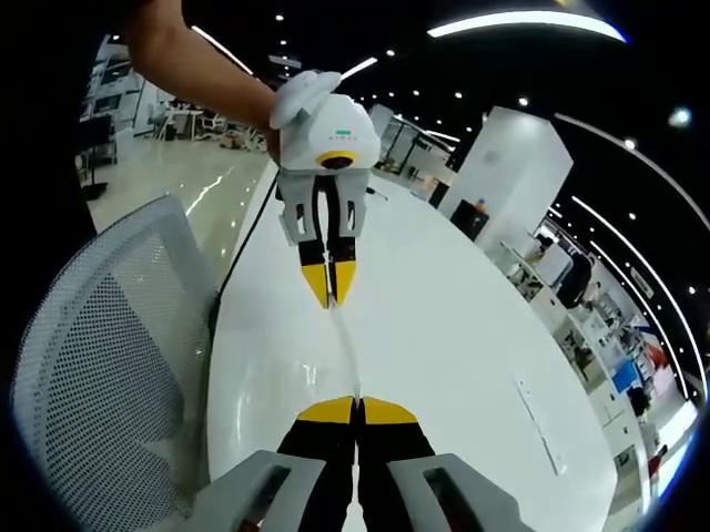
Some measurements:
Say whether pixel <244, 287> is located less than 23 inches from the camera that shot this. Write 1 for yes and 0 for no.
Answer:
1
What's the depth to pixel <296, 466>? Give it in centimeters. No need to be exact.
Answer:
5 centimeters
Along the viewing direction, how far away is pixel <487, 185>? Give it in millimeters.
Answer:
2387 millimeters
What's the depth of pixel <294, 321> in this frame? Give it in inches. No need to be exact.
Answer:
13 inches
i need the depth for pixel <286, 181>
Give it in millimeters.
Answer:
185 millimeters
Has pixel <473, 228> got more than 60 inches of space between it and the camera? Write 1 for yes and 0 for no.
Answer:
1
